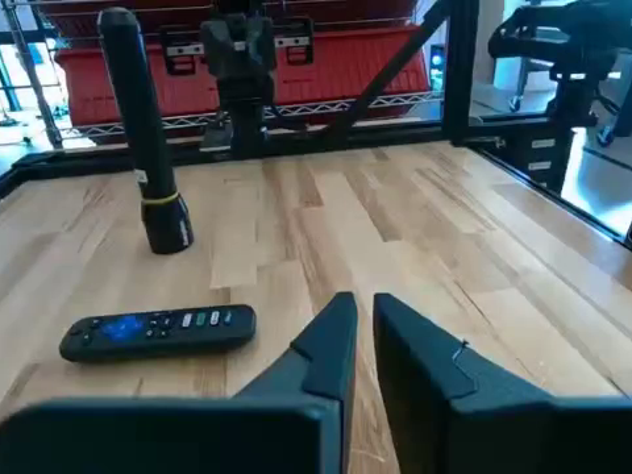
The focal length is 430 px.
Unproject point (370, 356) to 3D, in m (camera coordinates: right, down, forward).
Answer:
(0.044, 0.096, 0.340)

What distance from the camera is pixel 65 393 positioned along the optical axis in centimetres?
32.4

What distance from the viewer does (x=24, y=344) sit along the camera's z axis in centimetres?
38.3

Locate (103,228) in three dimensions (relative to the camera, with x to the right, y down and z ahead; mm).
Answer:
(-291, -12, 589)

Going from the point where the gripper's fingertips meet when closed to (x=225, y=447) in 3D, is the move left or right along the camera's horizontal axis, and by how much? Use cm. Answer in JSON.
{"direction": "left", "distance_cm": 2.1}

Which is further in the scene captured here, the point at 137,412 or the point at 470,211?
the point at 470,211

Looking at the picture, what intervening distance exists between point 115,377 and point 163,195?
0.206 metres

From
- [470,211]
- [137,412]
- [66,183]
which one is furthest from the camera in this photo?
[66,183]

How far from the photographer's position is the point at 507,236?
0.492m

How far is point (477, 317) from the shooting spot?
1.227ft

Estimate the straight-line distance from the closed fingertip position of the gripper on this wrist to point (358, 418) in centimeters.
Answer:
20.3

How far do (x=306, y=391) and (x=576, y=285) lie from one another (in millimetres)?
428

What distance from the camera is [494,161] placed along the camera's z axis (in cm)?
72.0

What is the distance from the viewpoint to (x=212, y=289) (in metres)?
0.442

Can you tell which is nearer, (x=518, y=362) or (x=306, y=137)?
(x=518, y=362)

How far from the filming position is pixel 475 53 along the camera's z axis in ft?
2.605

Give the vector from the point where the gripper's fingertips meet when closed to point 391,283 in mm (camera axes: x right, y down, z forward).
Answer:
(63, 27, 318)

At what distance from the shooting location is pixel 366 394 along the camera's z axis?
304 millimetres

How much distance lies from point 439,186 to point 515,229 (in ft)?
0.527

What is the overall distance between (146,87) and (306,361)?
416 mm

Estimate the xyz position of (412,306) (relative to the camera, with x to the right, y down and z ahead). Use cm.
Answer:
(9.0, 6.4, 39.3)

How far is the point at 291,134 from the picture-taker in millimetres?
808

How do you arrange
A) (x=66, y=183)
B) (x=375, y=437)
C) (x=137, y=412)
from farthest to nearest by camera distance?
(x=66, y=183), (x=375, y=437), (x=137, y=412)

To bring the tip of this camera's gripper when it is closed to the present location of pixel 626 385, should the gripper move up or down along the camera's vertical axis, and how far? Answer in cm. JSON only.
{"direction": "down", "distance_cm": 8.6}

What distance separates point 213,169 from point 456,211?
0.443 m

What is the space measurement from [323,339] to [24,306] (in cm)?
47.5

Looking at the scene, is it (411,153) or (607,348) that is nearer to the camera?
(607,348)
